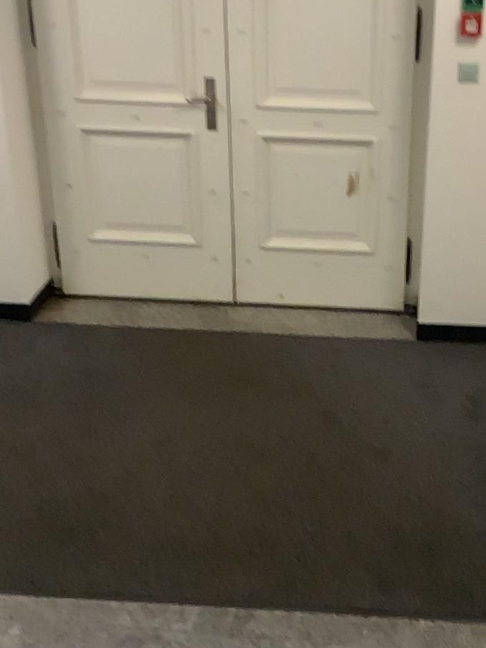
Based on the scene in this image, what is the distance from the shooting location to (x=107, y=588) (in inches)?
152

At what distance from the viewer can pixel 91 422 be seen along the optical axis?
15.9 feet

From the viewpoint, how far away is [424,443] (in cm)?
463

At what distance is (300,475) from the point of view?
14.6 feet

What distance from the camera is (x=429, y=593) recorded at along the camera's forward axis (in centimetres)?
377
